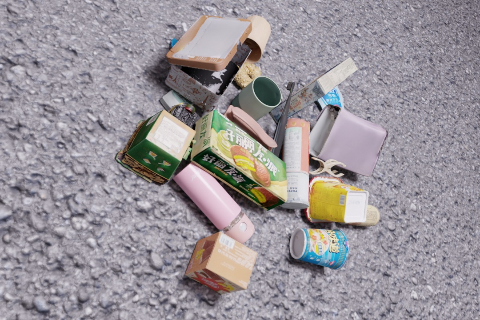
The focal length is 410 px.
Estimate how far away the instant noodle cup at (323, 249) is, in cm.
94.6
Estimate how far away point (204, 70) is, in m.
0.818
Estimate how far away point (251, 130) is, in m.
0.930
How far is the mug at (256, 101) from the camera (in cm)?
99.2
